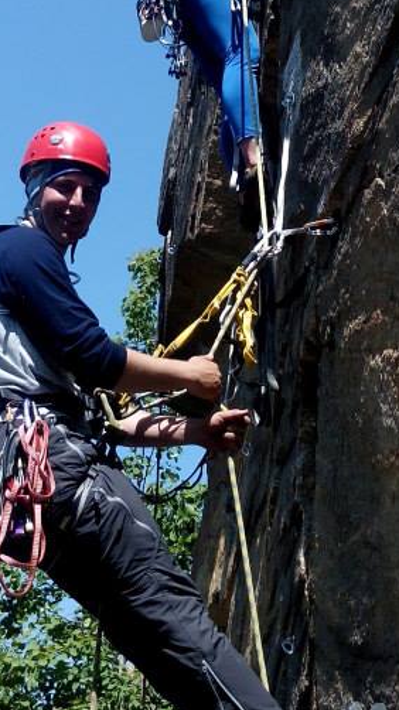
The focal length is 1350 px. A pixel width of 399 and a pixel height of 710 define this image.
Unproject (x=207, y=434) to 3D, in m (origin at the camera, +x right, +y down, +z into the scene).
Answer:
(0.02, 0.22, 3.85)

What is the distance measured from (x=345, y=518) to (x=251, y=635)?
138 centimetres

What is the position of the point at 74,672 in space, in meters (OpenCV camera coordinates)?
(-1.28, 3.23, 13.97)

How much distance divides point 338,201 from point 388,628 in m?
1.35

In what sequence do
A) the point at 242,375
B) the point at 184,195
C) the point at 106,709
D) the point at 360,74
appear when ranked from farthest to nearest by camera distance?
1. the point at 106,709
2. the point at 184,195
3. the point at 242,375
4. the point at 360,74

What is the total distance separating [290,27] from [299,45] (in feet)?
1.02

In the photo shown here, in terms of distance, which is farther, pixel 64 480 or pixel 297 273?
pixel 297 273

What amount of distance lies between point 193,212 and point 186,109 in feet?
4.29

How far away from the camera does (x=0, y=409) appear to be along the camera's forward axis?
11.8ft

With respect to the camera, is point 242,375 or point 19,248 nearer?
point 19,248

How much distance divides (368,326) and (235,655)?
93 centimetres

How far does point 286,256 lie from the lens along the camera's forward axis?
4.82 m

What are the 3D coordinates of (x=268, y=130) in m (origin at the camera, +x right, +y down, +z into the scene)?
(0.29, -0.95, 5.67)

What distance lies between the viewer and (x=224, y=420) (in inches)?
151

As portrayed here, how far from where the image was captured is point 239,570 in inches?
227

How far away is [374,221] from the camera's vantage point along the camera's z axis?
3.69 metres

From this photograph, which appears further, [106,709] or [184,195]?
[106,709]

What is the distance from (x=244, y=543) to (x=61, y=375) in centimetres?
67

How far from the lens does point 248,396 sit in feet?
18.0

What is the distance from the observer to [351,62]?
405 centimetres

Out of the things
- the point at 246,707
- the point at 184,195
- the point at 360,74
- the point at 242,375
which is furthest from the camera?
the point at 184,195

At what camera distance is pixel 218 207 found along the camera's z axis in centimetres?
699

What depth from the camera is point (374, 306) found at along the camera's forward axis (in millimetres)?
3628
